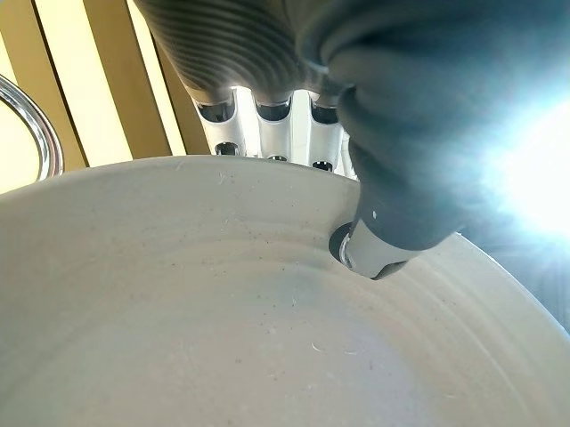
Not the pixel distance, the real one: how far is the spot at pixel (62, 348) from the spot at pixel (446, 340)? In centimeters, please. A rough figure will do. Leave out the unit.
12
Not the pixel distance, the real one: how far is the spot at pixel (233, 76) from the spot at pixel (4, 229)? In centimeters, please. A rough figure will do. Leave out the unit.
7
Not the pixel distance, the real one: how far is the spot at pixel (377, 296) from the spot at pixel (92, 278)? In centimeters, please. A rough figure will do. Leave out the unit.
9
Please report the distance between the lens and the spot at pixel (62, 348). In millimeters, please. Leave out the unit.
80
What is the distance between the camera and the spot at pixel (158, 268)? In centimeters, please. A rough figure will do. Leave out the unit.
9
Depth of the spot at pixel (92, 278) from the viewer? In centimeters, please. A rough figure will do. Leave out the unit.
8
